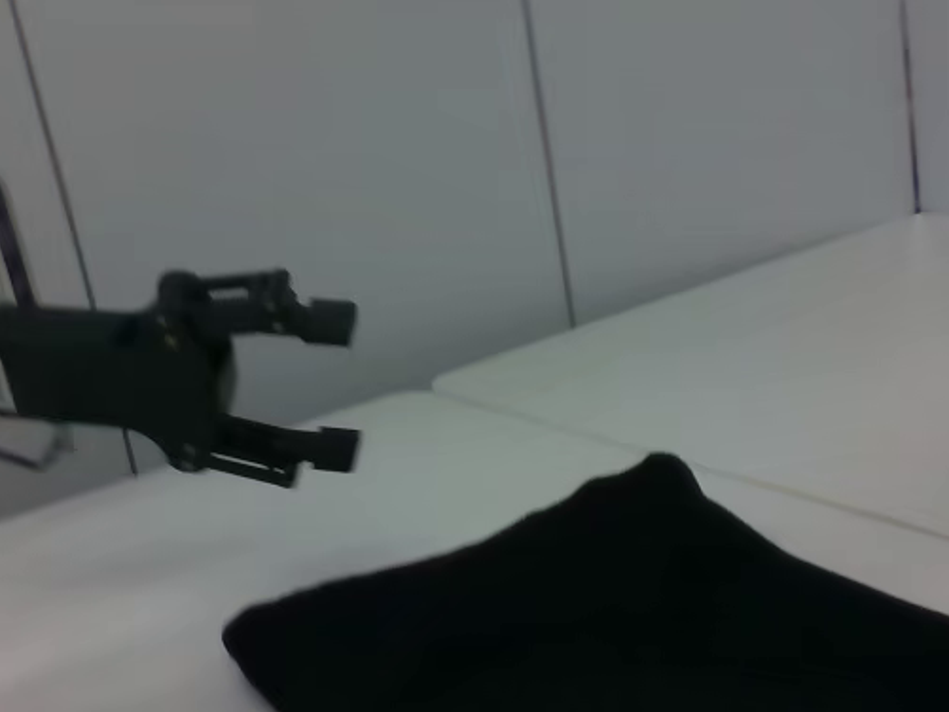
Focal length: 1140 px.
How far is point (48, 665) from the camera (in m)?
0.536
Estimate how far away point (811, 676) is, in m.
0.413
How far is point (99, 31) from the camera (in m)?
0.834
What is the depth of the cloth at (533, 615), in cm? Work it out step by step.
Real size ≈ 28.9 cm
Opposite edges: (241, 615), (938, 615)
Apparent size = 938 − 241 = 697 px
Depth = focal length × real size / apparent size = 1140 × 28.9 / 697 = 47.3 cm
